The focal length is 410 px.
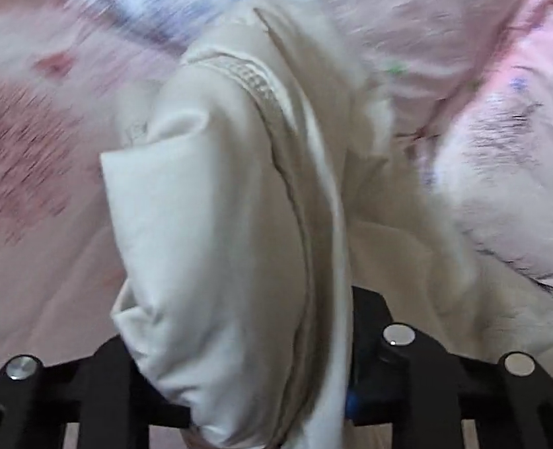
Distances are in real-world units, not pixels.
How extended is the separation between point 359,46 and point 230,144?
396 millimetres

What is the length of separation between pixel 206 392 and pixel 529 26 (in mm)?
630

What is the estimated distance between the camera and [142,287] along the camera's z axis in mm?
70

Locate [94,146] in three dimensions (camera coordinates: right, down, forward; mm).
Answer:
(-131, -53, 268)

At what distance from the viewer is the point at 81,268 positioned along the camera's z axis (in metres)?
0.213

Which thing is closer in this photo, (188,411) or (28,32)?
(188,411)

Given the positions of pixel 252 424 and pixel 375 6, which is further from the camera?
pixel 375 6

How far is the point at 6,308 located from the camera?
171 millimetres

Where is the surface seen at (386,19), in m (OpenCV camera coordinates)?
(0.128, -0.230, 0.408)

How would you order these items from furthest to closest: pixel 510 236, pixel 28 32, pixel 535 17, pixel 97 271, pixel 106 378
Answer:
pixel 510 236, pixel 535 17, pixel 28 32, pixel 97 271, pixel 106 378

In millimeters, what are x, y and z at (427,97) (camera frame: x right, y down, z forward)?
(196, -159, 481)

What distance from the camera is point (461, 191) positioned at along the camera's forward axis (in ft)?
1.802

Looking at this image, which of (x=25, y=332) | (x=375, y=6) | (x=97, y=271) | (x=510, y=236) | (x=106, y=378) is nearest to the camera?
(x=106, y=378)

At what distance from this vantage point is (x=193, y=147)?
0.074 metres

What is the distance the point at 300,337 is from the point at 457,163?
534 millimetres

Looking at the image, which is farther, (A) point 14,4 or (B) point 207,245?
(A) point 14,4

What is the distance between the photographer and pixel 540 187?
1.730 ft

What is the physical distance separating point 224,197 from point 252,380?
0.036m

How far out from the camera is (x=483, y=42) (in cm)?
47.5

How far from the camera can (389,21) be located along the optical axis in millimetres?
410

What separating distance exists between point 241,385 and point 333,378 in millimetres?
21

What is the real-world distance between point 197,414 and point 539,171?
61.6 cm

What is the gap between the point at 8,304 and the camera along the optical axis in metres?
0.173
